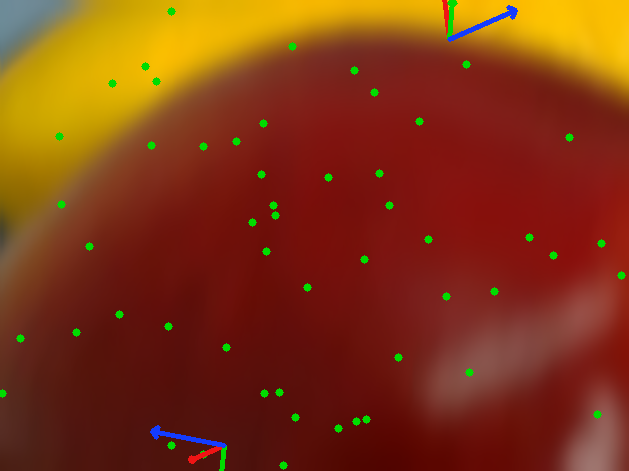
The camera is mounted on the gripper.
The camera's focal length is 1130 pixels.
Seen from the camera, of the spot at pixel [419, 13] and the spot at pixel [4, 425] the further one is the spot at pixel [419, 13].
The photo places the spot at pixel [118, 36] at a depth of 0.162 m.
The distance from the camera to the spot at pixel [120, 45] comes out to 0.161 m.
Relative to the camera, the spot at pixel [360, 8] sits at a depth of 0.160 m.
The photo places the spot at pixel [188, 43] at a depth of 0.160 m.
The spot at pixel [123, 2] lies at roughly 0.166 m from the camera.
